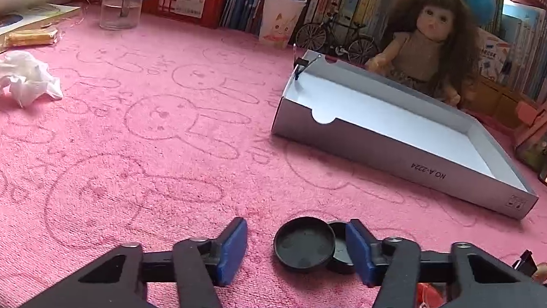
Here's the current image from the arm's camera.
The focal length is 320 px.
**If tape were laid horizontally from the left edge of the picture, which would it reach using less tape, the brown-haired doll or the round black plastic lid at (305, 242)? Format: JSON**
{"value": "the round black plastic lid"}

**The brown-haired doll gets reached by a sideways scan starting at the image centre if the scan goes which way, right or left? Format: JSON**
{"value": "right"}

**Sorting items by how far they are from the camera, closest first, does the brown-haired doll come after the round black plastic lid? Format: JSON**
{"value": "yes"}

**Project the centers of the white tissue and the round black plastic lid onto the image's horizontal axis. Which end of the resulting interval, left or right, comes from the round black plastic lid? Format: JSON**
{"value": "right"}

